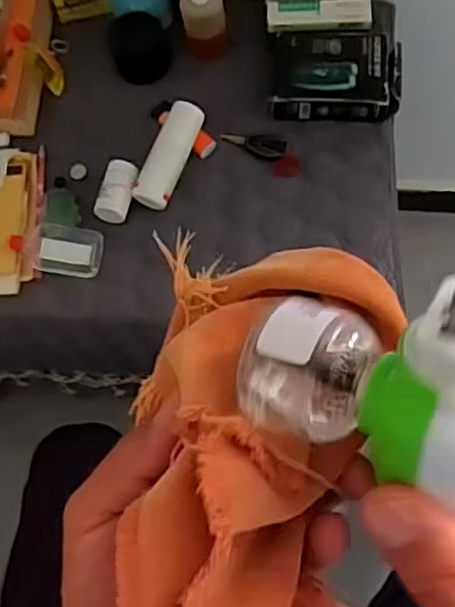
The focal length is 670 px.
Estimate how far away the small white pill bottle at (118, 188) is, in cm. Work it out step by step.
Edges: (125, 160), (106, 222)
Real span across the line of sight ≈ 6.8 cm
Span in the image = √((125 − 106)² + (222 − 160)²) = 65 px
Distance from the camera = focal length × real span ÷ span in the image = 670 × 6.8 ÷ 65 = 70.1 cm
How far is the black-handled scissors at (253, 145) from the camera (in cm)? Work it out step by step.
Edges: (222, 140), (286, 141)
Real span across the line of sight ≈ 6.9 cm
Span in the image = √((286 − 222)² + (141 − 140)²) = 64 px
Distance from the camera = focal length × real span ÷ span in the image = 670 × 6.9 ÷ 64 = 72.2 cm
